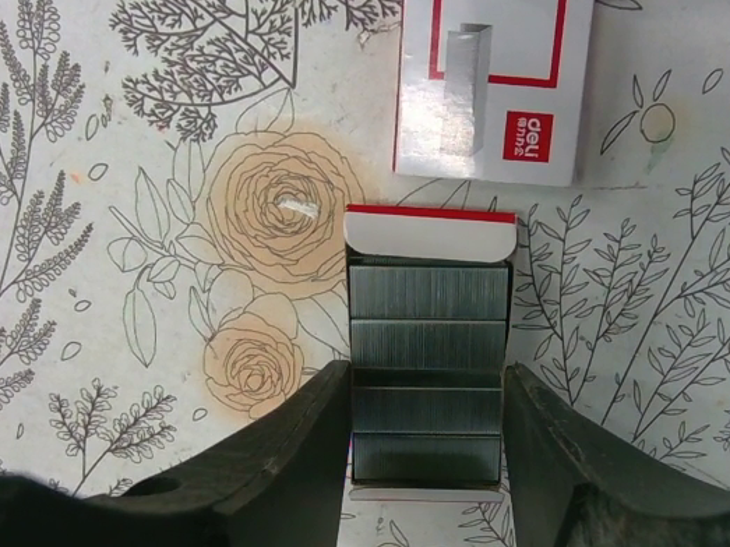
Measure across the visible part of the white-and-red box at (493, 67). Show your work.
Actual span ≈ 3.8 cm
Edges: (400, 61), (584, 74)
Span in pixels = √((584 − 400)² + (74 − 61)²) = 184 px
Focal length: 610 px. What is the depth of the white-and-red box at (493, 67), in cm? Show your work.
Distance from the camera = focal length × actual span ÷ span in pixels = 610 × 3.8 ÷ 184 = 12.6 cm
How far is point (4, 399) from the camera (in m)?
0.160
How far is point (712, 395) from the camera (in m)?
0.152
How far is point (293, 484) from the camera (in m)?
0.083
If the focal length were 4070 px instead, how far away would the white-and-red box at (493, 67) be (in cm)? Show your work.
Distance from the camera = focal length × actual span ÷ span in pixels = 4070 × 3.8 ÷ 184 = 84.1 cm
